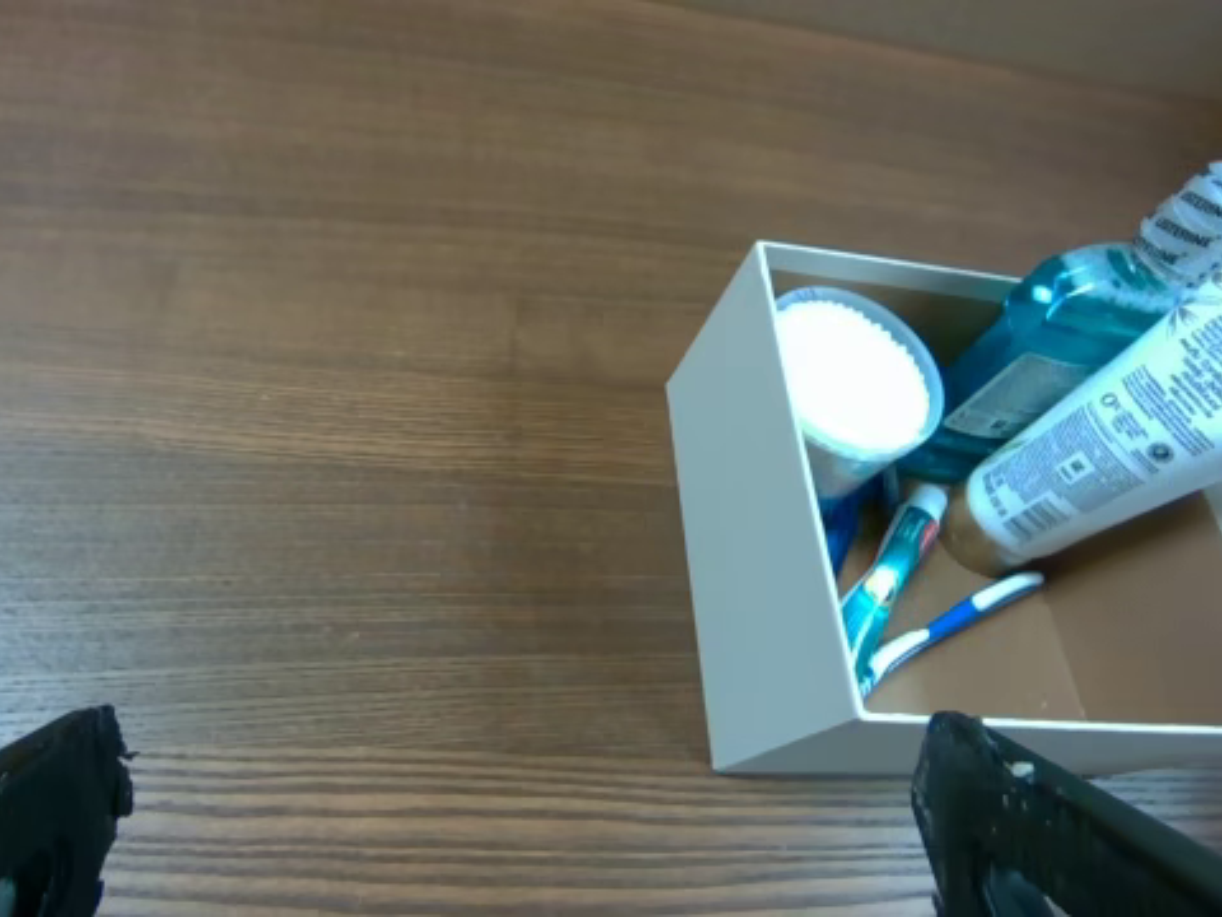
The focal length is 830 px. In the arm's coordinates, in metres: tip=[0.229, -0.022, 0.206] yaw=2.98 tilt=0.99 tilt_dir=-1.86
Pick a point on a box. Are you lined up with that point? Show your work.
Box: at (1151, 666)
Spot straight below the gripper: (394, 870)
Offset right in the image ≈ 0.302 m
Offset up in the image ≈ 0.079 m
Image right, in the arm's axes = (cos(yaw), sin(yaw)) = (cos(2.98), sin(2.98)) = (-0.987, 0.161)
Image up, in the arm's axes = (-sin(yaw), cos(yaw)) = (-0.161, -0.987)
Move = offset right × image right + offset up × image up = 0.302 × (-0.987, 0.161) + 0.079 × (-0.161, -0.987) = (-0.311, -0.029) m
New position = tip + move = (0.229, -0.022) + (-0.311, -0.029) = (-0.082, -0.051) m
Distance to move = √((-0.311)² + (-0.029)²) = 0.312 m
Lined up (within 0.02 m)? 0.312 ≥ 0.02, so no
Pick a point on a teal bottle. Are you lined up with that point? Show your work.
Teal bottle: at (1101, 291)
Spot straight below the gripper: (394, 870)
Offset right in the image ≈ 0.235 m
Offset up in the image ≈ 0.188 m
Image right, in the arm's axes = (cos(yaw), sin(yaw)) = (cos(2.98), sin(2.98)) = (-0.987, 0.161)
Image up, in the arm's axes = (-sin(yaw), cos(yaw)) = (-0.161, -0.987)
Move = offset right × image right + offset up × image up = 0.235 × (-0.987, 0.161) + 0.188 × (-0.161, -0.987) = (-0.262, -0.148) m
New position = tip + move = (0.229, -0.022) + (-0.262, -0.148) = (-0.033, -0.170) m
Distance to move = √((-0.262)² + (-0.148)²) = 0.301 m
Lined up (within 0.02 m)? 0.301 ≥ 0.02, so no
